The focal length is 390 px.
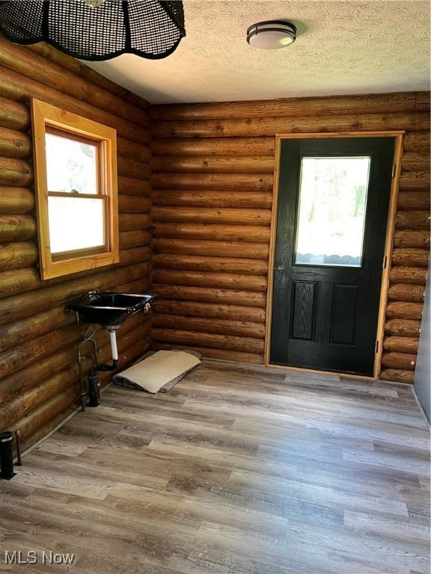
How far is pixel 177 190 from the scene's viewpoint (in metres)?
4.24

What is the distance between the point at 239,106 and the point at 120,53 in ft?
9.80

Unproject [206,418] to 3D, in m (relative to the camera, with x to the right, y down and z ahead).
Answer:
(-0.07, 1.07, 3.14)

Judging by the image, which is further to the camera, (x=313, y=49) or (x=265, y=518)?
(x=313, y=49)

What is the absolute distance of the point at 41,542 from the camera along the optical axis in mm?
1930

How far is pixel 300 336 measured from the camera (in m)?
4.10

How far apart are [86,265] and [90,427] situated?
4.14ft

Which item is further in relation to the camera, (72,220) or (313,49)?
(72,220)

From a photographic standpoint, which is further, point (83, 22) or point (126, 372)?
point (126, 372)

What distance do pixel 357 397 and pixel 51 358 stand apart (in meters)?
2.66

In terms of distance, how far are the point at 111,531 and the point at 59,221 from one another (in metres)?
2.11

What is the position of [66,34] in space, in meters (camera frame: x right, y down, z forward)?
(-0.44, -0.75, 1.15)

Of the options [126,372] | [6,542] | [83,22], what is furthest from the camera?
[126,372]

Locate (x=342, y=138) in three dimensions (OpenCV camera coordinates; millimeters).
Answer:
(1210, -1417, 3686)

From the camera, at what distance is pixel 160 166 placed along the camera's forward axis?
166 inches

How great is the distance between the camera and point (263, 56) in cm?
272

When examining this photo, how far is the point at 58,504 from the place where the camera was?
2.18 metres

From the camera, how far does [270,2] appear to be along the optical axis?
202 centimetres

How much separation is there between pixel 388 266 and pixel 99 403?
2964 mm

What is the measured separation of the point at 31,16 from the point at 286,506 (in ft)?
8.21

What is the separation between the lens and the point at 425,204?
3.58m

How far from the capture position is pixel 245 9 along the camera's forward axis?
2086 mm

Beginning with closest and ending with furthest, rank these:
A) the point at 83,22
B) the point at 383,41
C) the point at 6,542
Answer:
1. the point at 83,22
2. the point at 6,542
3. the point at 383,41
